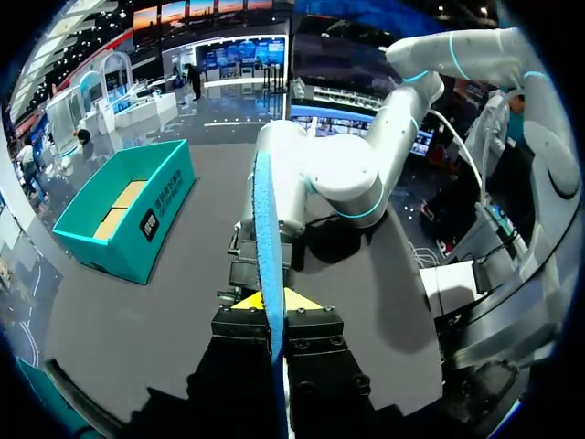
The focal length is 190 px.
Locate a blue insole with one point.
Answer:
(267, 230)

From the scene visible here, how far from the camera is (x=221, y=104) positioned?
3778 mm

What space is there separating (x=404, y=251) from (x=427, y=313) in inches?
6.52

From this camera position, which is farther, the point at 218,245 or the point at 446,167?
the point at 446,167

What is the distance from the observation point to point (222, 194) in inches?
20.39

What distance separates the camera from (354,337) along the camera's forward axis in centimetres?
27.7

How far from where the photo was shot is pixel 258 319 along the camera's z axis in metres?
0.08

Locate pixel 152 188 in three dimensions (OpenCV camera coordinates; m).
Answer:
(-0.281, -0.063, 0.332)

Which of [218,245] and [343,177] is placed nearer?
[343,177]

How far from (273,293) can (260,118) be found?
3866 millimetres

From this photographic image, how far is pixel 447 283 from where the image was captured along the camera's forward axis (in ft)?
1.83

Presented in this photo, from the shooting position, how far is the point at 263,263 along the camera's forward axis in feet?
0.26

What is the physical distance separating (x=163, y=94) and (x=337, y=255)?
5490mm

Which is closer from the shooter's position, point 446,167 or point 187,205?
point 187,205

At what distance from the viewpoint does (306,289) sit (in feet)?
1.13

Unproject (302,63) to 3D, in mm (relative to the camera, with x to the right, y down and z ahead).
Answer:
(171, -1692, 1604)

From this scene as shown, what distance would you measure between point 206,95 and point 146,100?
1656mm

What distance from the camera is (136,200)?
283 millimetres
